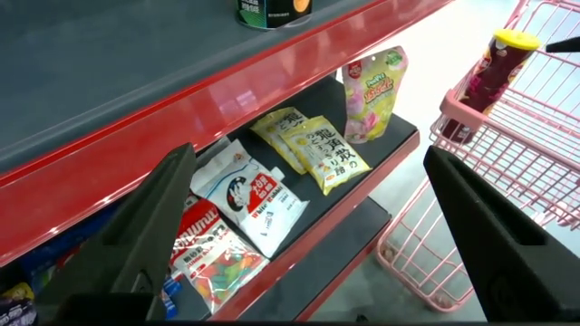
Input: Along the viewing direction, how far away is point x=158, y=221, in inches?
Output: Roughly 3.5 inches from the viewpoint.
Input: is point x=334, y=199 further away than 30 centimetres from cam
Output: yes
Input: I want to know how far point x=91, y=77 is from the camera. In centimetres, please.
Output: Roughly 19.8 centimetres from the viewpoint.
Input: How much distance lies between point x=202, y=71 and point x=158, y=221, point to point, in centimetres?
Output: Just about 13.8 centimetres.
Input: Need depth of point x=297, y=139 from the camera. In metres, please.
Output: Maybe 0.684 metres.
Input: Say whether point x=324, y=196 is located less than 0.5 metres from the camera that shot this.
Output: no
